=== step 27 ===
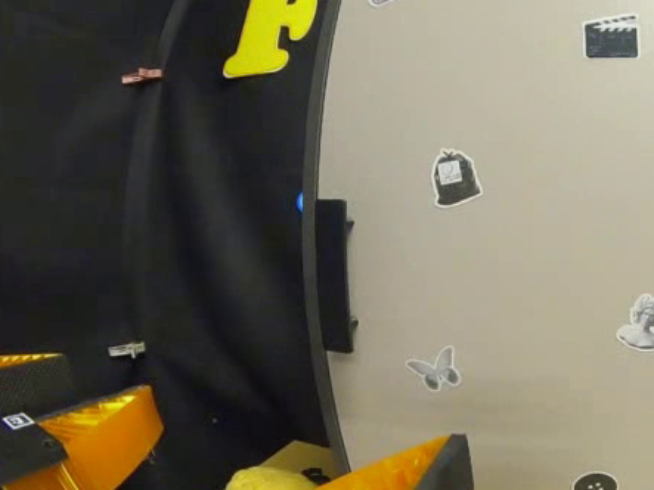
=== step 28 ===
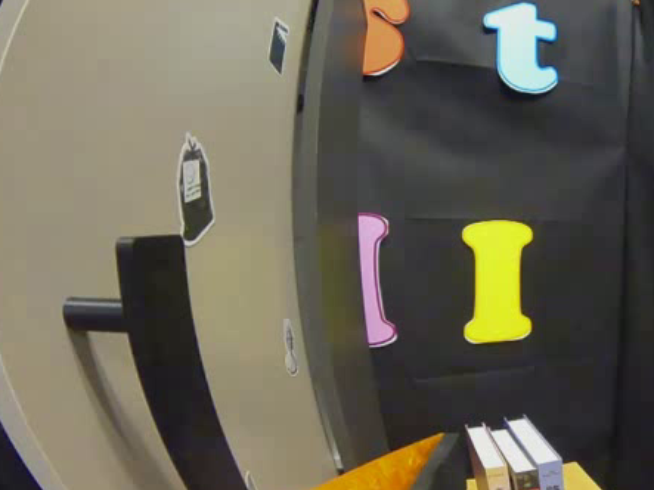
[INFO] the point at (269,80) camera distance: 12.5 in
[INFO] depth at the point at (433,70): 35.5 in
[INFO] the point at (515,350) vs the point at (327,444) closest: The point at (327,444)
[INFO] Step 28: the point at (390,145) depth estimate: 36.1 in
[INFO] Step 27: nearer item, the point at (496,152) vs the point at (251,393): The point at (496,152)
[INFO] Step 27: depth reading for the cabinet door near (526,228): 12.8 in
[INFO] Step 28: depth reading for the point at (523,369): 36.0 in
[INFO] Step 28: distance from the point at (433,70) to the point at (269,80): 27.3 in
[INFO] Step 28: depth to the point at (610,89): 34.1 in
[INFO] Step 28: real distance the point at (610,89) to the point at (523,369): 29.6 in
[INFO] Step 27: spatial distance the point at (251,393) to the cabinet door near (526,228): 36.3 in
